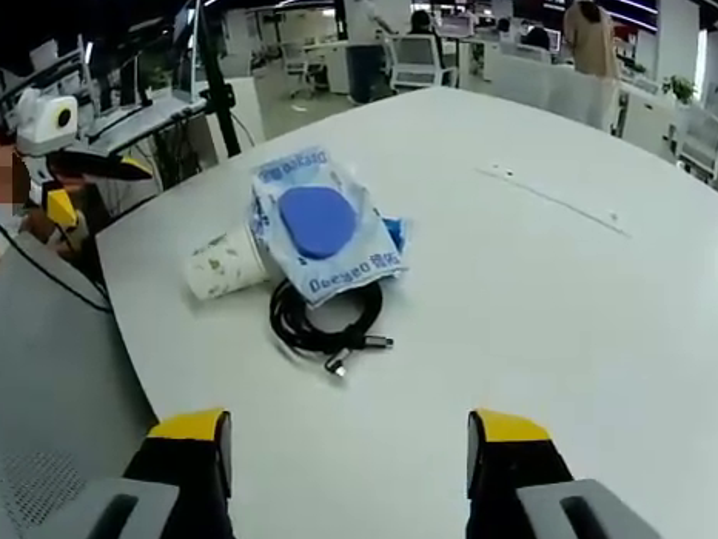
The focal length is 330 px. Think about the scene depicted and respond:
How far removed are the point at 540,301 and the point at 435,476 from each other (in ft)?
0.68

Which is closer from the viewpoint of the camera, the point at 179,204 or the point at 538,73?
the point at 179,204

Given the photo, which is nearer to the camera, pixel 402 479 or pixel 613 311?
pixel 402 479

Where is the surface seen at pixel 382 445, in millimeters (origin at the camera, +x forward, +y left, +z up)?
(215, -19, -130)

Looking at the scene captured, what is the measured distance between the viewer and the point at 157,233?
453 millimetres

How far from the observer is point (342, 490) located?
0.19 m

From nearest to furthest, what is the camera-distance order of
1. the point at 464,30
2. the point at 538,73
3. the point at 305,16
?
the point at 538,73 → the point at 464,30 → the point at 305,16

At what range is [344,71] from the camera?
3741 mm

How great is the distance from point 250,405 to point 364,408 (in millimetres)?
95

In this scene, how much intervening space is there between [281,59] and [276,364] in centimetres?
552.3

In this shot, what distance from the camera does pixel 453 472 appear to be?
0.19 meters

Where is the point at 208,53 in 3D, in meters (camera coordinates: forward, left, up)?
(0.570, 0.340, 0.502)

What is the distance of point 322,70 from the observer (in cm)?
405.0

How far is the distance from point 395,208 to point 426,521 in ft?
1.22

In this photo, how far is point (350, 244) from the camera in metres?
0.32

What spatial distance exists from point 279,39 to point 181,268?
548.9 centimetres

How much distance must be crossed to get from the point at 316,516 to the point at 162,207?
55.9cm

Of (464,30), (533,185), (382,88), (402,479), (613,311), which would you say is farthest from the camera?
(382,88)

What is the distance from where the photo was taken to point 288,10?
154.69 inches

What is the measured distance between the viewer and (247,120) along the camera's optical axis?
1.93 m

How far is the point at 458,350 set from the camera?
0.27 metres

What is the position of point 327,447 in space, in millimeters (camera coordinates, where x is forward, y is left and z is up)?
(216, 22, -133)

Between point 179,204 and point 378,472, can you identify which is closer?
point 378,472
